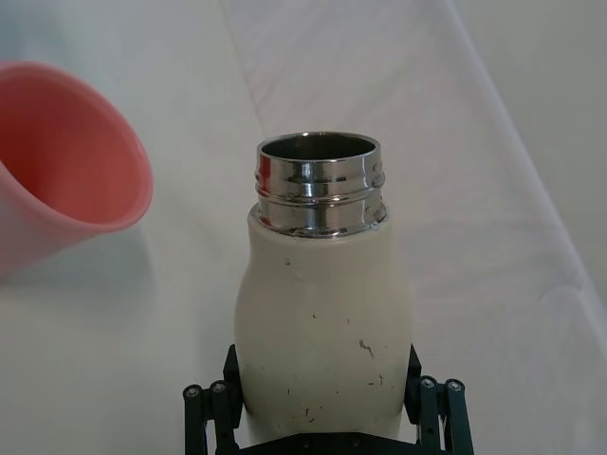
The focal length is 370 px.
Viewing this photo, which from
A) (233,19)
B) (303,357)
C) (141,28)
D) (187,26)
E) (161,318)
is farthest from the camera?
(233,19)

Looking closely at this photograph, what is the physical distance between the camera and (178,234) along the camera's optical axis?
30.5 centimetres

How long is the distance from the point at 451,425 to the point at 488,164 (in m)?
0.370

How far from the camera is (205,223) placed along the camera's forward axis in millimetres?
344

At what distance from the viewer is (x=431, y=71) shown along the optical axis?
465mm

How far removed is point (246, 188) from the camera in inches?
17.59

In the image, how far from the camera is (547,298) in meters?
0.403

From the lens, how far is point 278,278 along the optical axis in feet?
0.396

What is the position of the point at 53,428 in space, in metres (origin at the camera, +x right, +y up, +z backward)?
(-0.116, -0.090, -0.171)

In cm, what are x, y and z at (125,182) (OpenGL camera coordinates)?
(-8.1, 2.3, -16.7)

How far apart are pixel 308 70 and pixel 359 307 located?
48.9 centimetres

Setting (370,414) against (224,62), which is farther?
(224,62)

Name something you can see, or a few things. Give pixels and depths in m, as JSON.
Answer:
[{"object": "thermos", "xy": [321, 321], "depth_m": 0.120}]

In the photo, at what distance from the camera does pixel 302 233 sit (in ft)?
0.375

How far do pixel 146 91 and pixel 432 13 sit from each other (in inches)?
14.24

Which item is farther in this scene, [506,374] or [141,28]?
[506,374]

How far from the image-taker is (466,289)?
0.437 m

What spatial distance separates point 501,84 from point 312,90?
0.895 ft
